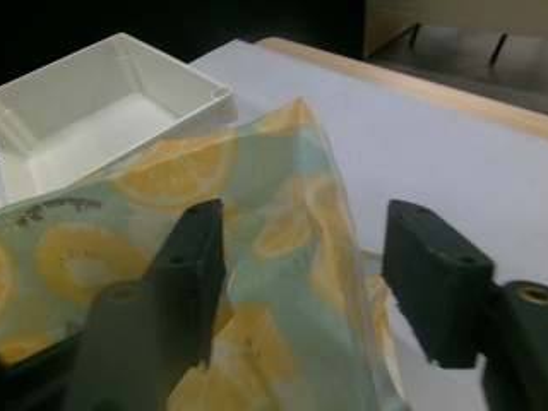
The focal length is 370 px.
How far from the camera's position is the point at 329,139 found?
355 millimetres

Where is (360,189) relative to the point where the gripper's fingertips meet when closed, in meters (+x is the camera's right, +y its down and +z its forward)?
(0.062, -0.022, 0.188)

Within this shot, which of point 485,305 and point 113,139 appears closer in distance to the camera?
point 485,305

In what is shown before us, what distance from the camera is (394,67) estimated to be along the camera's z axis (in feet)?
5.215

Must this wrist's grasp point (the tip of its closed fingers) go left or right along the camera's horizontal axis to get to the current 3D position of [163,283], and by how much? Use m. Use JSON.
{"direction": "left", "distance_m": 0.029}

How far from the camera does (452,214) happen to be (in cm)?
26.3

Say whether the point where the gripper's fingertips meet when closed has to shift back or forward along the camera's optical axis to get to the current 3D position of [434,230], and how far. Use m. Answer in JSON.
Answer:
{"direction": "back", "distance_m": 0.027}

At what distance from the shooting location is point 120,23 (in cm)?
68.4

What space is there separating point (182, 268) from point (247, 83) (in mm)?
435

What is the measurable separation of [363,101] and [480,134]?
118 millimetres

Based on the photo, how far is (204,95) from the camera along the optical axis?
33.7cm

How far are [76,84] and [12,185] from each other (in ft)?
0.538

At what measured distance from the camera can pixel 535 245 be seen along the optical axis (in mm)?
233

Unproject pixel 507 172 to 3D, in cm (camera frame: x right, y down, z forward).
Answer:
(17.6, -2.5, 28.0)

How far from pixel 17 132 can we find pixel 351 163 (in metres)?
0.405

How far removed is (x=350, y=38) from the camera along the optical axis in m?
1.145

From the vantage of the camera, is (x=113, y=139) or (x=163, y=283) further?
(x=113, y=139)

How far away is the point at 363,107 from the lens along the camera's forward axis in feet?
1.246

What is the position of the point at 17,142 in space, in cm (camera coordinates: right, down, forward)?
(-31.2, -7.6, 44.7)

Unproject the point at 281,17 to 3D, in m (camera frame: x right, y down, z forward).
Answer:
(0.019, -0.467, 0.923)

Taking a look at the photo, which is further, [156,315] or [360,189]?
[360,189]

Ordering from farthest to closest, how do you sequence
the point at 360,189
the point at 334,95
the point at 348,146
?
the point at 334,95, the point at 348,146, the point at 360,189

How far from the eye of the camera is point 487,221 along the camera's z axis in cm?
25.3

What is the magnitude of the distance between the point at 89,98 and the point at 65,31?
0.248 meters

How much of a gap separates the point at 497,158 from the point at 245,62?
0.352 metres

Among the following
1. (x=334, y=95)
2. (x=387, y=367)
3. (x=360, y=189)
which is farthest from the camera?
(x=334, y=95)

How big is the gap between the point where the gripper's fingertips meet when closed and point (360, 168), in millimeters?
218
